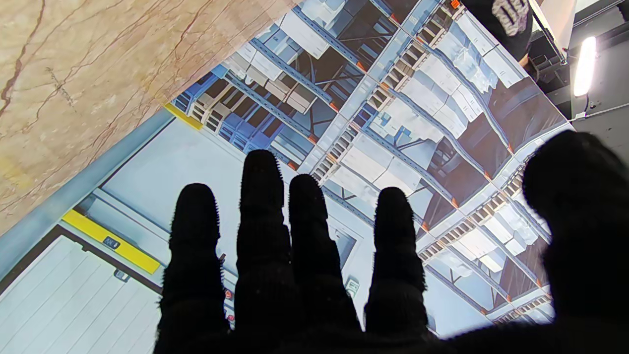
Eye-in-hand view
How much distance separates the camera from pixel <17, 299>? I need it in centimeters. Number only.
33.7
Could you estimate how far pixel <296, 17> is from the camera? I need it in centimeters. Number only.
60.9
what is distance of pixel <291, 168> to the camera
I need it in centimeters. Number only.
50.1
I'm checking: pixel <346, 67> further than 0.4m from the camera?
yes
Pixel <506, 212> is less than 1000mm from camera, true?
yes
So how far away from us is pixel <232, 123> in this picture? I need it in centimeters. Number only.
48.7
